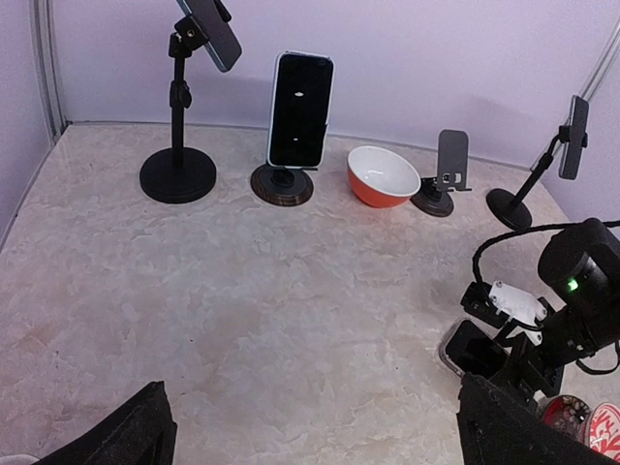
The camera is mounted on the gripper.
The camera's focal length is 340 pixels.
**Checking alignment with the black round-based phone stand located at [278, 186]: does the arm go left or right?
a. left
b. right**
a

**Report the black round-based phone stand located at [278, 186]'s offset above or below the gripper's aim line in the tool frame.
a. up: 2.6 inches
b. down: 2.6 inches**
b

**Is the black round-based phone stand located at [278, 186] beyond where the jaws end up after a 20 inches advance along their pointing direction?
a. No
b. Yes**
a

